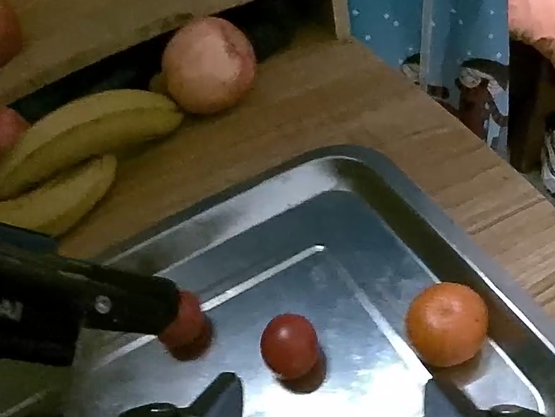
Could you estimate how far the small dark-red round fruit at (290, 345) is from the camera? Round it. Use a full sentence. The picture puts the small dark-red round fruit at (290, 345) at a depth of 20 centimetres.
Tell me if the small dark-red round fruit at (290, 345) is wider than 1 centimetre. yes
